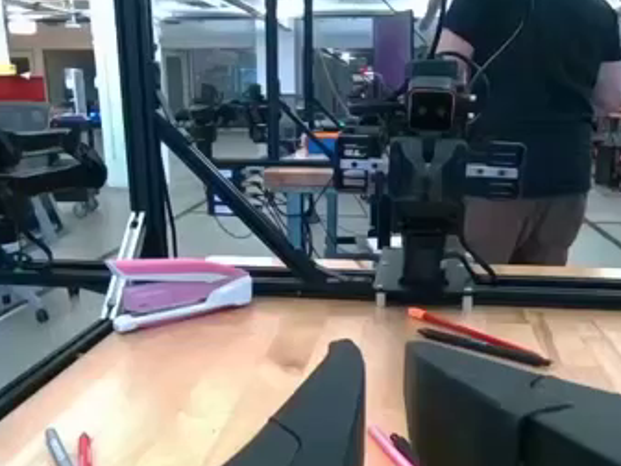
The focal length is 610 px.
Prompt: Give the horizontal offset in the image from the fingertips to the red pencil near (85,441).
a: right: 8.0 inches
b: left: 8.0 inches
Response: b

Prompt: Is the red pencil near (85,441) beyond where the jaws end up after a 5 inches advance along their pointing direction?
a: Yes
b: No
Response: a

Prompt: Up or down, in the image from the gripper's camera, to point the fingers at the red pencil near (85,441)?
a: down
b: up
Response: a

